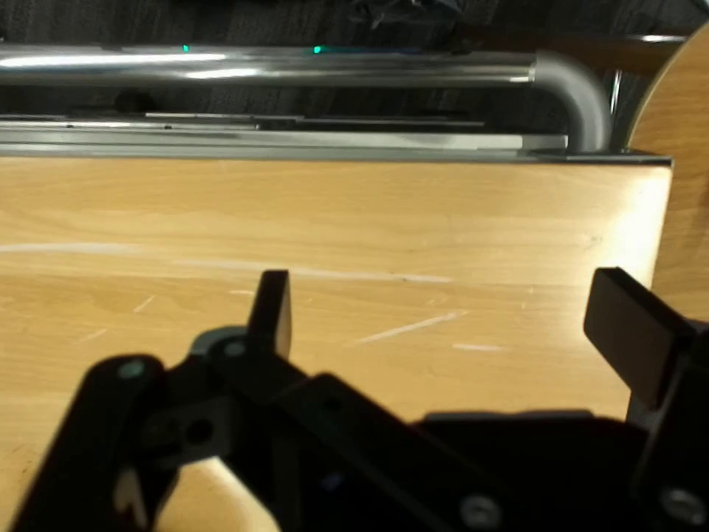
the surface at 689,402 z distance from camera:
8.9 centimetres.
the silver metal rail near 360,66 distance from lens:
34.7 centimetres.
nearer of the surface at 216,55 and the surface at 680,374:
The surface at 680,374.
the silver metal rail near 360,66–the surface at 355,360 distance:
19.2 centimetres.
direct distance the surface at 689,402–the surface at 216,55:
33.3 centimetres.
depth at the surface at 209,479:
39.0 centimetres.
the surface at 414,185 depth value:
32.8 centimetres.
